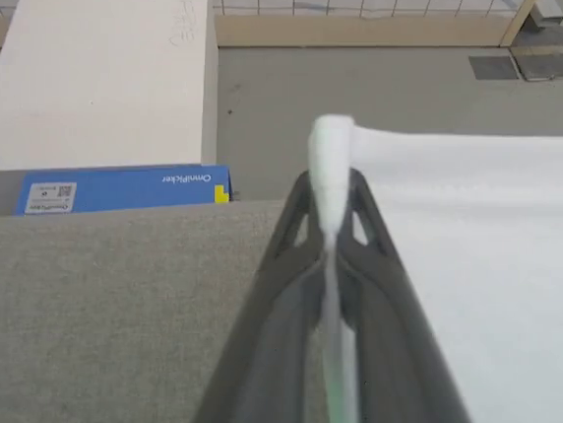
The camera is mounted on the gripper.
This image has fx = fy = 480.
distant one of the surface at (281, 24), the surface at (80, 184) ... surface at (281, 24)
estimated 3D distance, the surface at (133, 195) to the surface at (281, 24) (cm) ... 37.0
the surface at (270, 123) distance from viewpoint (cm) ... 68.4
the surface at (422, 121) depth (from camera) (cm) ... 69.0
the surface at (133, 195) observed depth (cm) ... 47.1
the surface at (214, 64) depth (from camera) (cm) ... 63.6
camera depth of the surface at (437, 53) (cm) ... 74.9
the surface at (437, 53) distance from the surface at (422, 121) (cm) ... 14.5
